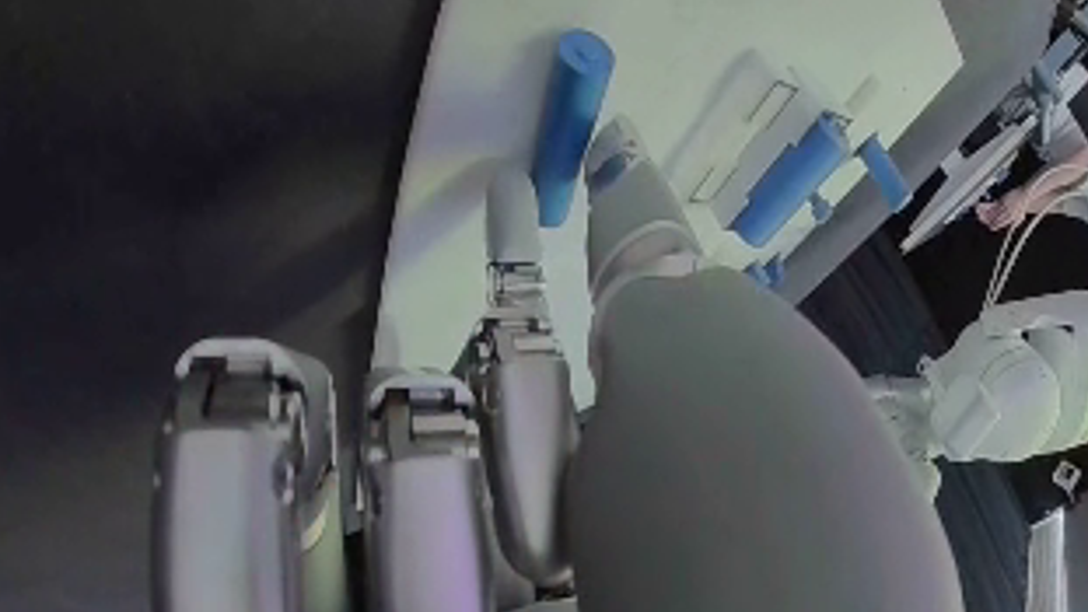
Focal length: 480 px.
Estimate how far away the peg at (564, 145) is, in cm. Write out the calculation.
Physical span ≈ 4.9 cm
Edge pixels: (546, 227), (590, 32)
Apparent span = √((590 − 546)² + (227 − 32)²) = 200 px
Distance = focal length × physical span / apparent span = 480 × 4.9 / 200 = 11.8 cm
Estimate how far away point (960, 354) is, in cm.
33.7
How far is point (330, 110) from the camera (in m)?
0.091
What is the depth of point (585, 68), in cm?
10.4
